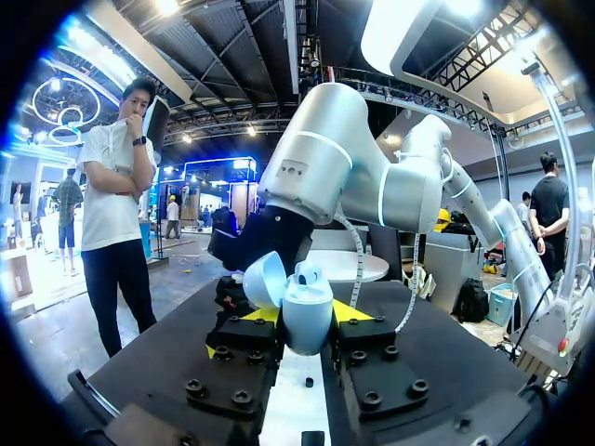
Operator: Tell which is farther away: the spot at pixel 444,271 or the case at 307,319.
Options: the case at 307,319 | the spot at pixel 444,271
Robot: the spot at pixel 444,271
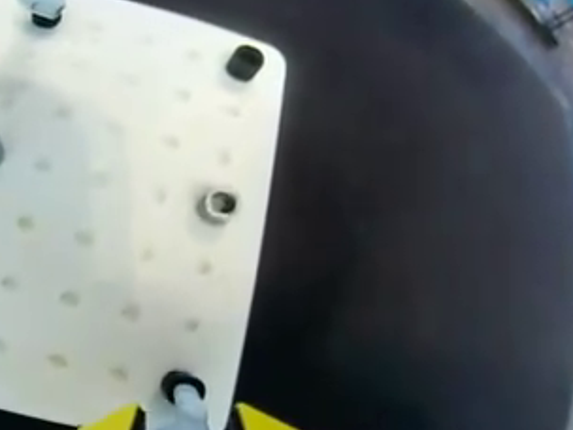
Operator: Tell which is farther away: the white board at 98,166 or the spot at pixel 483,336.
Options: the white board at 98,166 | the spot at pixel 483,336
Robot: the spot at pixel 483,336
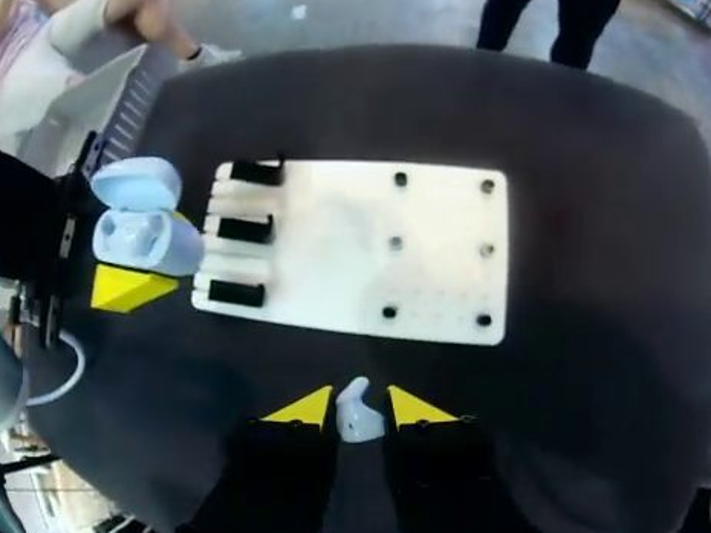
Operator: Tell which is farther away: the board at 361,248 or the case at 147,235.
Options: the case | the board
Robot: the board
